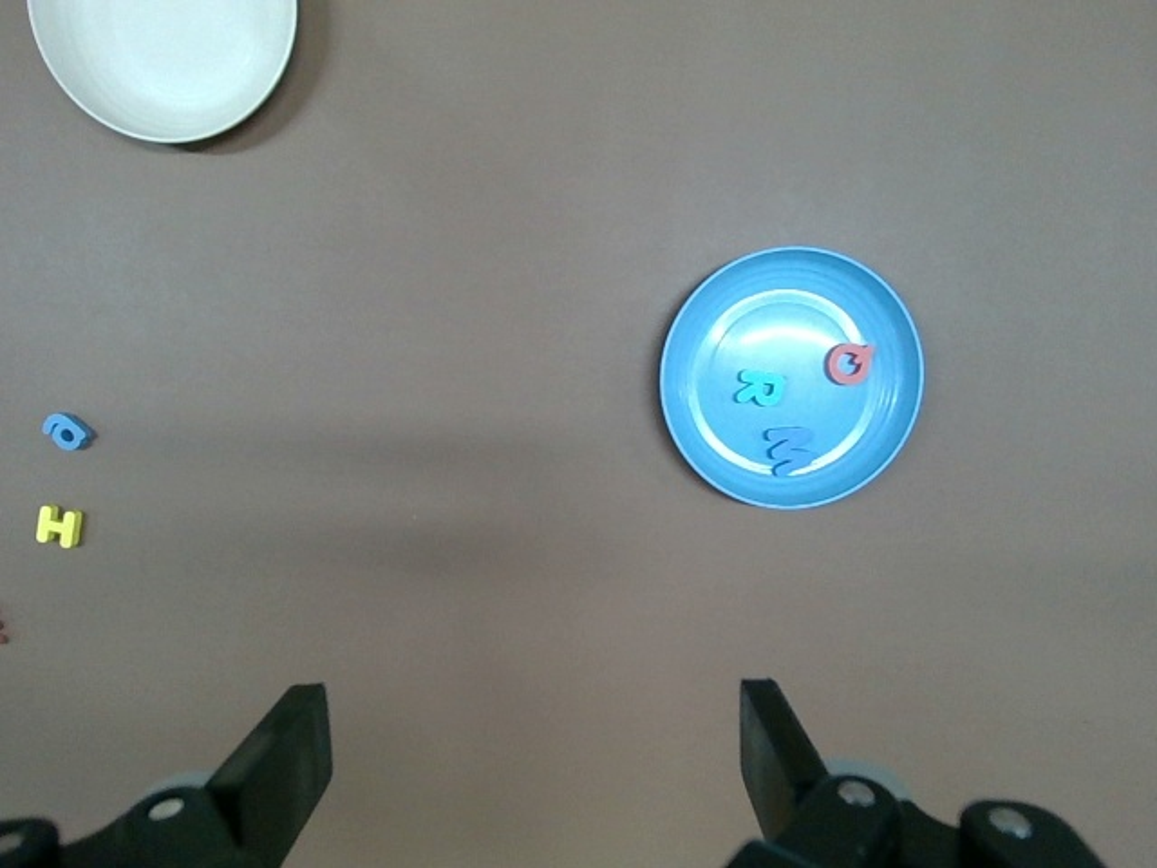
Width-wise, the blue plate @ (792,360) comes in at 8 inches.
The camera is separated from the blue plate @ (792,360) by 21 inches.
